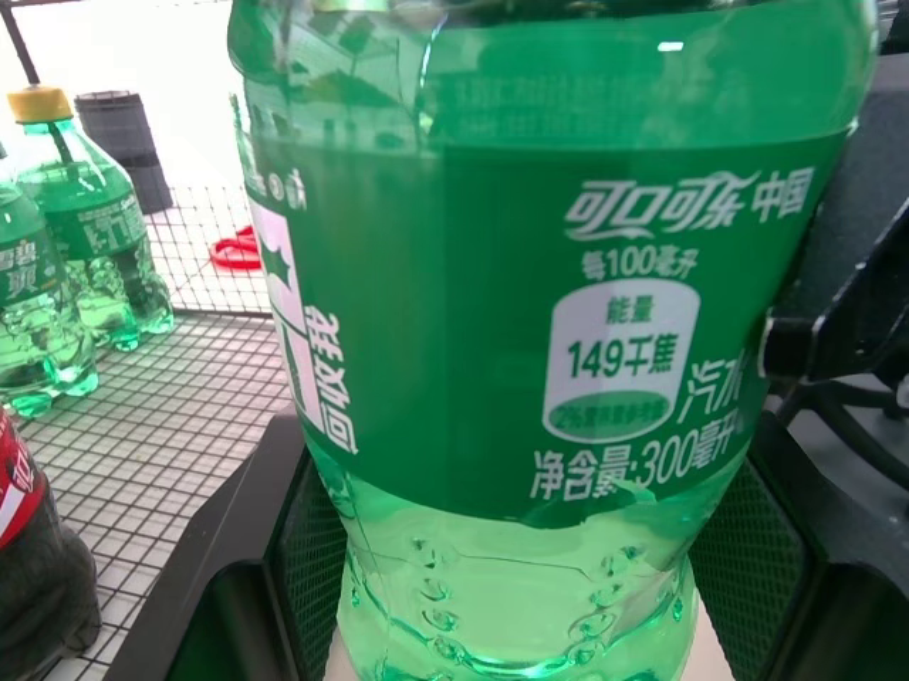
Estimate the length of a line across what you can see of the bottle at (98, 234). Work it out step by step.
True size ≈ 15.5 cm
Edges: (32, 87), (143, 333)
Size in pixels = √((143 − 32)² + (333 − 87)²) = 270 px
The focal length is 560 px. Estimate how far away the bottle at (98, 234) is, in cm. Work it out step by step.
Depth = focal length × true size ÷ size in pixels = 560 × 15.5 ÷ 270 = 32.1 cm
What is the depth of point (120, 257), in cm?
34.7
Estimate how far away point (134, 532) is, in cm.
25.1
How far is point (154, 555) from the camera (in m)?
0.241
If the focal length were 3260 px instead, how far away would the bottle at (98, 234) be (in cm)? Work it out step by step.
Depth = focal length × true size ÷ size in pixels = 3260 × 15.5 ÷ 270 = 187.1 cm
